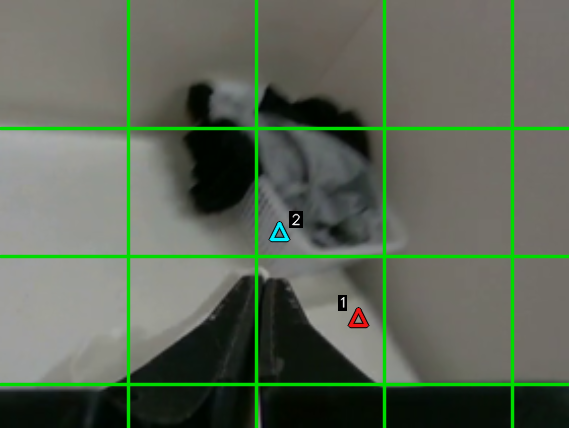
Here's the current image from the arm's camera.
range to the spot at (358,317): 88.3 cm
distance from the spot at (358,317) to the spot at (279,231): 21.0 cm
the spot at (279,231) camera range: 78.0 cm
